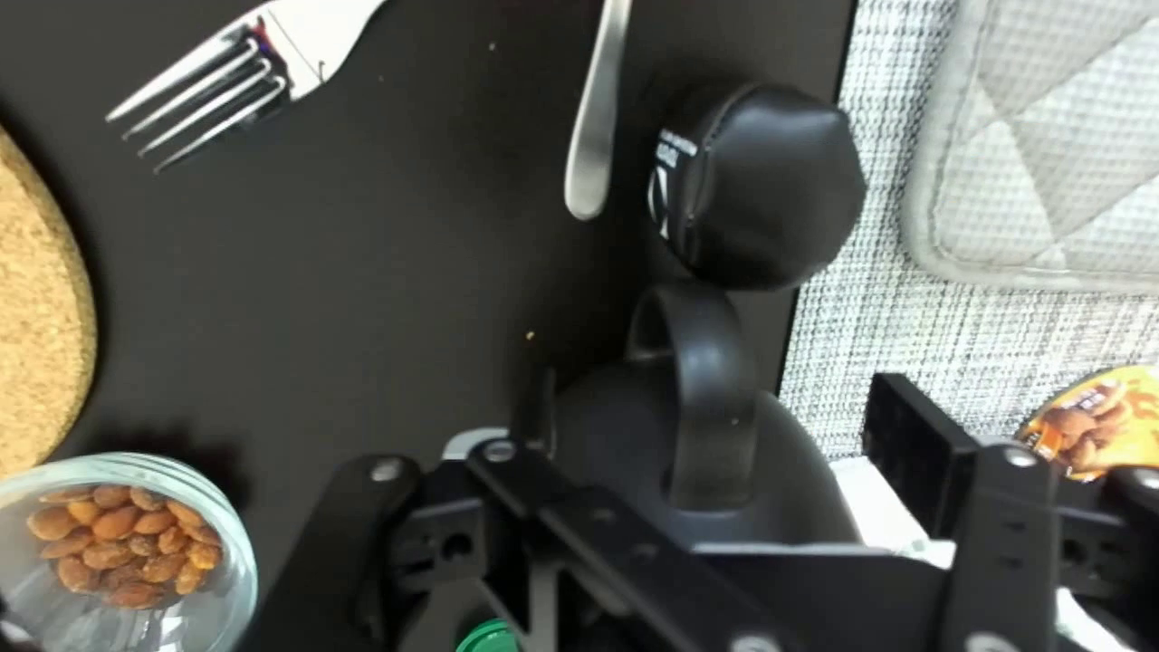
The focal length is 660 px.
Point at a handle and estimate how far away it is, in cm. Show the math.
Position in the image: (685, 322)
Endpoints: (667, 285), (735, 508)
Span in pixels = √((735 − 667)² + (508 − 285)²) = 233 px
True span ≈ 5.7 cm
Depth = focal length × true span / span in pixels = 660 × 5.7 / 233 = 16.1 cm
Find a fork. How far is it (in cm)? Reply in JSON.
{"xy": [275, 52], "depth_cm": 18.4}
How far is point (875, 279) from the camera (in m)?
0.234
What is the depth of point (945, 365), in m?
0.250
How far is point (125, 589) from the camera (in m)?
0.234
